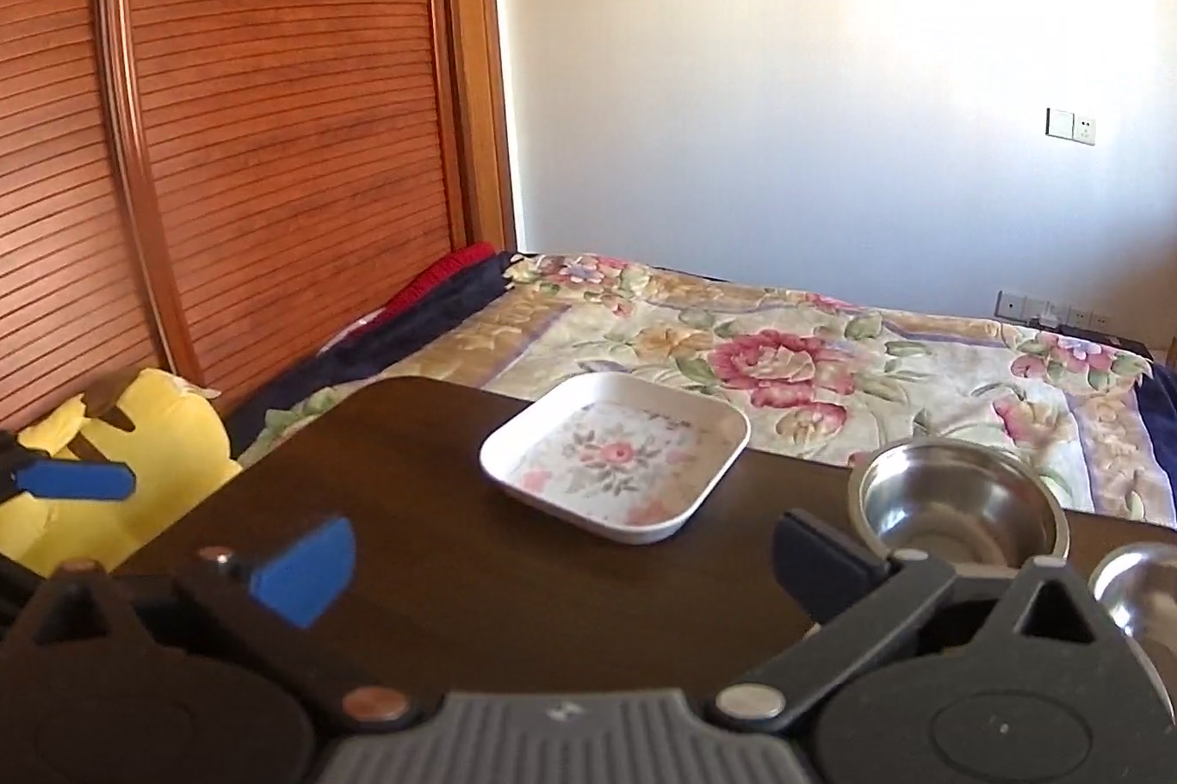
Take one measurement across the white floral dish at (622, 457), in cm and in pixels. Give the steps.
Real size: about 12.3 cm
Edges: (525, 409), (711, 489)
Apparent size = sqrt((711 - 525)^2 + (489 - 409)^2) = 202 px
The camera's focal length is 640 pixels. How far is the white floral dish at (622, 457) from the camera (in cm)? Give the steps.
Depth = focal length * real size / apparent size = 640 * 12.3 / 202 = 39.0 cm
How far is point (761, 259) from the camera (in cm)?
191.8
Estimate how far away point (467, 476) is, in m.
0.373
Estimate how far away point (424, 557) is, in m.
0.311
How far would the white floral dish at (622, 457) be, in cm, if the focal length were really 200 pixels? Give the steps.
Depth = focal length * real size / apparent size = 200 * 12.3 / 202 = 12.2 cm
